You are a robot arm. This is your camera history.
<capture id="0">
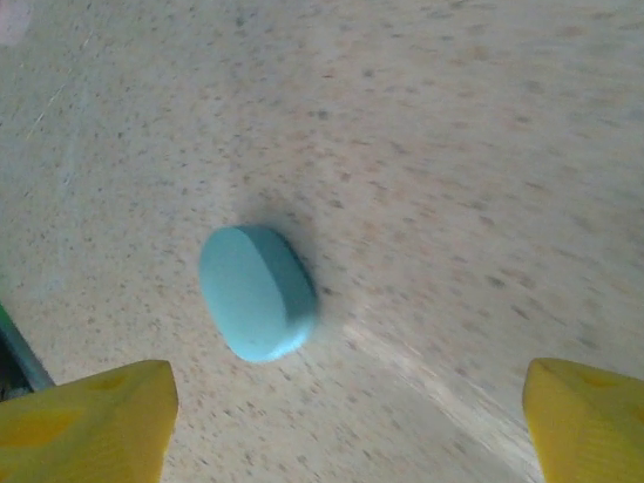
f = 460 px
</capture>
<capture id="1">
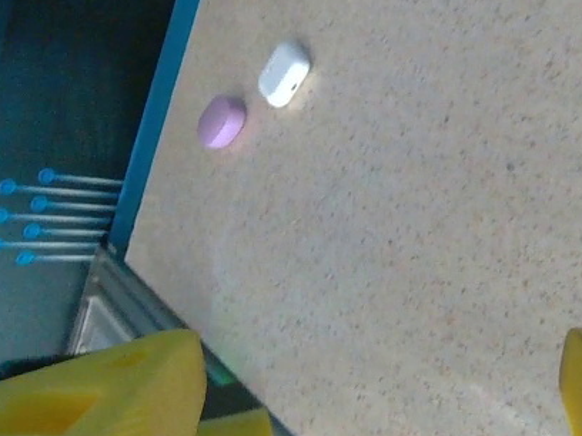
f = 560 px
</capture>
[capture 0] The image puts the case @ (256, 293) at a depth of seven inches.
